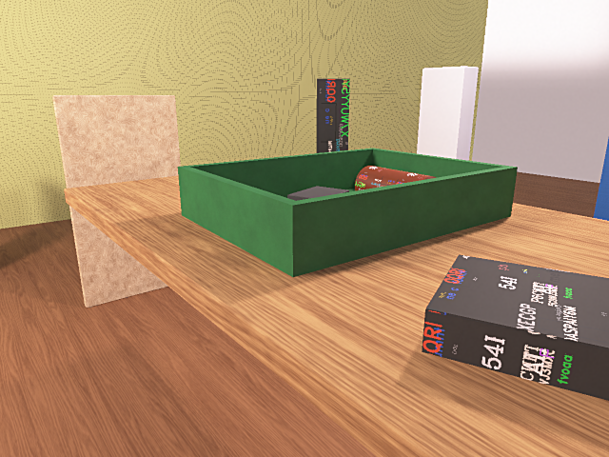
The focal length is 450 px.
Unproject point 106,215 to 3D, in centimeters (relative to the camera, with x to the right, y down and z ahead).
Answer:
(-30.3, -2.0, 68.7)

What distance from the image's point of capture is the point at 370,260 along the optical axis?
0.501 meters

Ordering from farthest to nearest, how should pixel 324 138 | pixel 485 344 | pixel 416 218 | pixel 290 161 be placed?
pixel 324 138 > pixel 290 161 > pixel 416 218 > pixel 485 344

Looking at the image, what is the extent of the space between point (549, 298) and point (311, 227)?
8.62 inches

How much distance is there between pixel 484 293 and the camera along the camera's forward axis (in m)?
0.338

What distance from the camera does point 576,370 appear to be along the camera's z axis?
27.6cm

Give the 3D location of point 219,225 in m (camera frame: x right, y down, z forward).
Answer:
(-0.110, -0.004, 0.580)

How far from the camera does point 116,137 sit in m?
1.709

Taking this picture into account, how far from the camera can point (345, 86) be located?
90.1 centimetres

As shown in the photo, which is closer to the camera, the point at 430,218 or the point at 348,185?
the point at 430,218

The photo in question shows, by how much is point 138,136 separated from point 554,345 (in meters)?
1.738

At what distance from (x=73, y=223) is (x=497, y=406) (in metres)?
1.725

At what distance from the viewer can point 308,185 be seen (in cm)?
80.1

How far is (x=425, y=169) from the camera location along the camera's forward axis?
0.778 metres

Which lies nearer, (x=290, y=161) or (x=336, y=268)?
(x=336, y=268)

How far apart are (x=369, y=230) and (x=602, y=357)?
0.886 feet

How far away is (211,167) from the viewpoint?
0.684 m

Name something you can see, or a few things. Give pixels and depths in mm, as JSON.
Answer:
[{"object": "box", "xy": [332, 115], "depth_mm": 918}]
